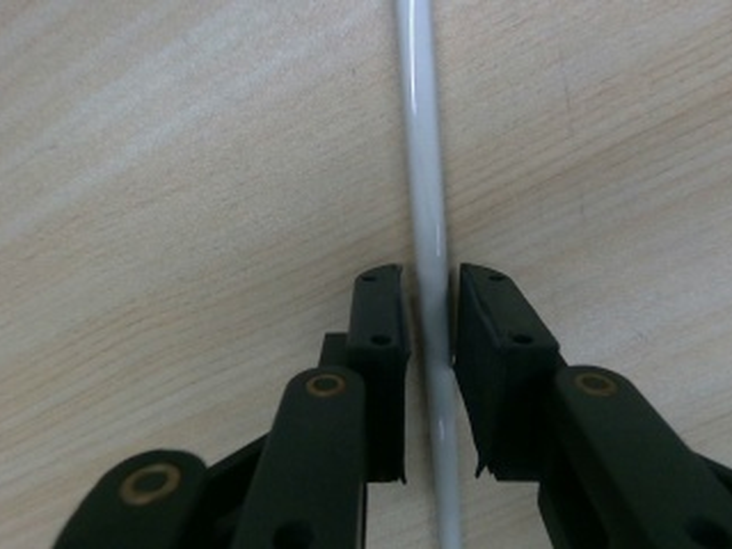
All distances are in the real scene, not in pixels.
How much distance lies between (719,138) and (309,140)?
84mm

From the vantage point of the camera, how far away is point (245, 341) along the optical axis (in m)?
0.113

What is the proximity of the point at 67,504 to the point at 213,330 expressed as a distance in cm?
6.1

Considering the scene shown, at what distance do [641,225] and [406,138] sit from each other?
53 mm

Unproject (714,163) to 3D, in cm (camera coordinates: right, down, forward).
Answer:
(7.2, -2.3, 9.9)

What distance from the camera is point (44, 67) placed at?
100 millimetres

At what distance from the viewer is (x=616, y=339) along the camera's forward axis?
0.109 metres

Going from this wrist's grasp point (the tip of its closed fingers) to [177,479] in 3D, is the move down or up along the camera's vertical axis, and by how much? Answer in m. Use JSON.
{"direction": "down", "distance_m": 0.017}

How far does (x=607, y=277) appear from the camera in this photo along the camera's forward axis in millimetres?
106

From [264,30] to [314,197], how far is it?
3.3cm

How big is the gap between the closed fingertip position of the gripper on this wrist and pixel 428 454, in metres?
0.037

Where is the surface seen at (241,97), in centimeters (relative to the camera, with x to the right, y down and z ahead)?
(-2.5, -3.5, 10.0)

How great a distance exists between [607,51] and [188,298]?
0.330 feet

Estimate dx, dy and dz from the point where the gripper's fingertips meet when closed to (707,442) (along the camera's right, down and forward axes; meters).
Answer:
(0.066, 0.034, 0.002)

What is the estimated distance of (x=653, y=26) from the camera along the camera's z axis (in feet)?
0.305

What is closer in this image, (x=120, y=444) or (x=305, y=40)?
(x=305, y=40)

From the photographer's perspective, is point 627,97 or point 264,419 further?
point 264,419

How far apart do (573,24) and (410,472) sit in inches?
4.11

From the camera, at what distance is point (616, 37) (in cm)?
9.4

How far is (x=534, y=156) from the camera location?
3.94 inches

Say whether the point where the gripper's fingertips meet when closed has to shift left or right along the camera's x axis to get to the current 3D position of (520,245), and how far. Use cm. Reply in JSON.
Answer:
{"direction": "right", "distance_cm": 1.7}

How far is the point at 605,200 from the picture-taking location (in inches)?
4.00

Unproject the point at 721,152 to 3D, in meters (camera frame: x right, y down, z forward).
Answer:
(0.073, -0.025, 0.098)

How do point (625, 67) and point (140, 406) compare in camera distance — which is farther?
point (140, 406)

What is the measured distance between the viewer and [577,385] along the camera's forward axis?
0.067m
